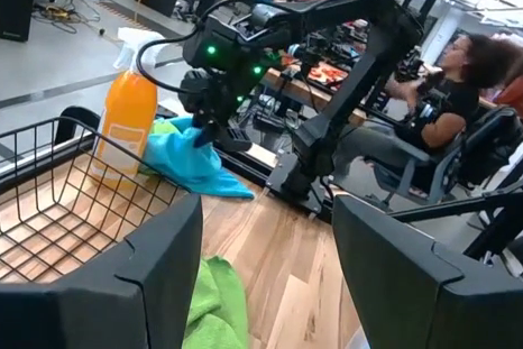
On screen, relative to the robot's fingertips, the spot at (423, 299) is lower.
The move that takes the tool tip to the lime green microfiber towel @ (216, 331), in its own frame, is 36 millimeters left, 265 millimeters down and 206 millimeters forward.
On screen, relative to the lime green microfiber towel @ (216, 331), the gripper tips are higher.
